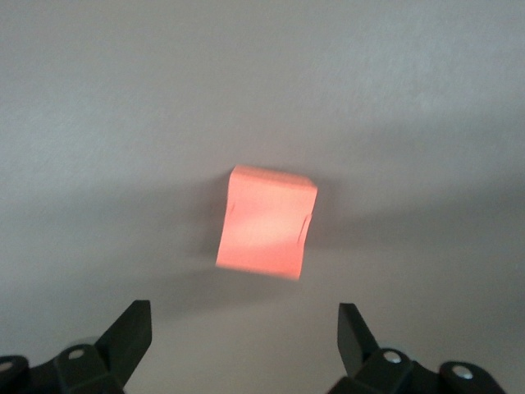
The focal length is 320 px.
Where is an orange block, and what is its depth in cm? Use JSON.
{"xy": [271, 203], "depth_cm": 20.2}
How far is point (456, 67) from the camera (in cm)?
24.1
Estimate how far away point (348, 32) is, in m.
0.24
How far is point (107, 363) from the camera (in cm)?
11.1
